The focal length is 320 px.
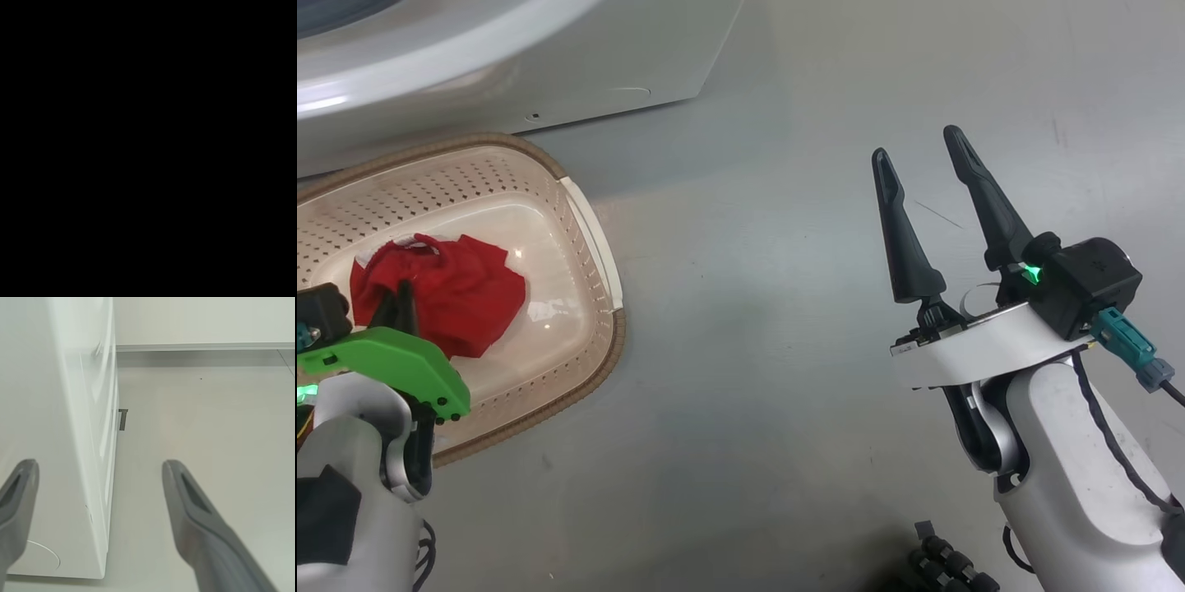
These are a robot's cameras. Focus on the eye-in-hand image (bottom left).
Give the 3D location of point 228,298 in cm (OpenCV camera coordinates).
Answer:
(17.8, -32.5, 74.2)

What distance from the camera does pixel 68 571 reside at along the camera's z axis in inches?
15.47

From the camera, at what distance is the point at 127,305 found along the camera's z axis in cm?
73.5

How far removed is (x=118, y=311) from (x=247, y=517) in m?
0.526

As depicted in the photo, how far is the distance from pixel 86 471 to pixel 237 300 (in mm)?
633

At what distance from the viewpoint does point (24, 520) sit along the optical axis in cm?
8.0

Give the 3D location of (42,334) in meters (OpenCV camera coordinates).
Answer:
(-0.062, -0.066, 0.180)

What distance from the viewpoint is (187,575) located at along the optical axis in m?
0.451

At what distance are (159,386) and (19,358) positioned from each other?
24.95 inches

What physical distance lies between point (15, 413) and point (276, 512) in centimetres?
45.8

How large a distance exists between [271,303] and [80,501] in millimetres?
677

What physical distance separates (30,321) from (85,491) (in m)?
0.159

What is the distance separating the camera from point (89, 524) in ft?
1.047

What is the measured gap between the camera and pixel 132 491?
1.820 ft

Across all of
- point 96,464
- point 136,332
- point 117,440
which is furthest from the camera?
point 136,332

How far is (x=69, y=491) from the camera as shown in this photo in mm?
282

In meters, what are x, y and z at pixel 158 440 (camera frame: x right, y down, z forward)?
(0.021, -0.008, 0.659)

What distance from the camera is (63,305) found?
186 millimetres

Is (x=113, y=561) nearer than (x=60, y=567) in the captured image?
No

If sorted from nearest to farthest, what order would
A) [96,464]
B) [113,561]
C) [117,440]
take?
[96,464], [113,561], [117,440]

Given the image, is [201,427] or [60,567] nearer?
[60,567]

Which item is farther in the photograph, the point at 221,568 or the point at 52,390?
the point at 52,390

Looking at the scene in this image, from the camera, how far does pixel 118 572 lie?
17.52 inches
